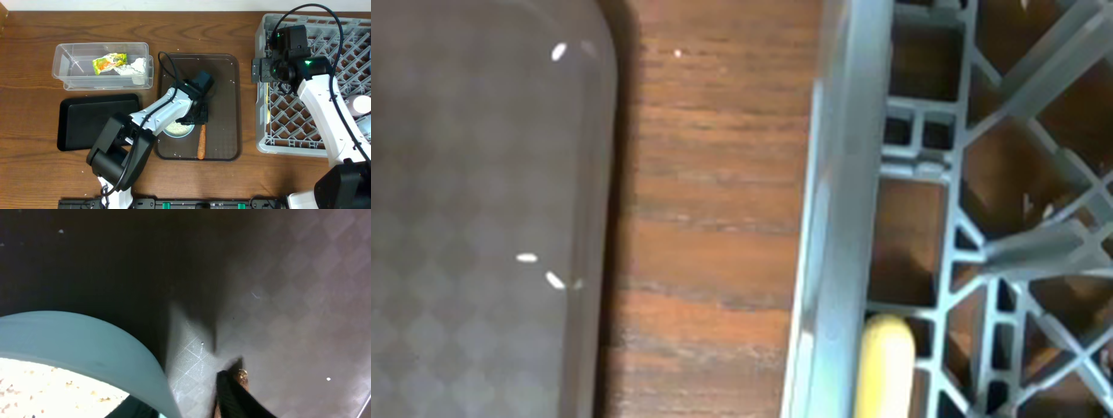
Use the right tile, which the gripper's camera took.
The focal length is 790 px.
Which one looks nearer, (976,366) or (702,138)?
(976,366)

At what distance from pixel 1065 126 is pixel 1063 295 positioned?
5.7 cm

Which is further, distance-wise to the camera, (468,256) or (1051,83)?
(468,256)

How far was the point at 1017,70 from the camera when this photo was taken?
22.8 centimetres

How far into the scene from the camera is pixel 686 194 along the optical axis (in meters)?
0.27

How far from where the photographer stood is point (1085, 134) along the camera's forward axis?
25.8 centimetres

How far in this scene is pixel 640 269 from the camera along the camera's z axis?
0.880 ft

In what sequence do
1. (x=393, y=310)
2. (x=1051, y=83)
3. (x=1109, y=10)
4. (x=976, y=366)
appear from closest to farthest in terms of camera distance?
1. (x=1109, y=10)
2. (x=1051, y=83)
3. (x=976, y=366)
4. (x=393, y=310)

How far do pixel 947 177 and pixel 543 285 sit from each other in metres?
0.14

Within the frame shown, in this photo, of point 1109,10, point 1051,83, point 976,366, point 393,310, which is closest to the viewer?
point 1109,10

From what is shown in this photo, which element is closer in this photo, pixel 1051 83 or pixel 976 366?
pixel 1051 83

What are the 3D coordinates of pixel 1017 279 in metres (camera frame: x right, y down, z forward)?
(0.084, 0.021, 0.233)

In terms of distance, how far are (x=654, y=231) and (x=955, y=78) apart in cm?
11.2

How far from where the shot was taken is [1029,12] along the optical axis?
26.5 cm

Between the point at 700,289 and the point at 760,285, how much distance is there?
0.02 m

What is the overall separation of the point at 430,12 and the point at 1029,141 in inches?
8.26

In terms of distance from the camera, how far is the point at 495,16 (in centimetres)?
28.2

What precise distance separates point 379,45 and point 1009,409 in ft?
0.81

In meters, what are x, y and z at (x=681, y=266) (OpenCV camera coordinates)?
(-0.020, 0.020, 0.268)

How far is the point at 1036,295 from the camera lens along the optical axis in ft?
0.82

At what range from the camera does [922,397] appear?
245 millimetres

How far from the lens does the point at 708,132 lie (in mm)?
274

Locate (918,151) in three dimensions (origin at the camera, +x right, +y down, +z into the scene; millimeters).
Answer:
(57, -18, 253)
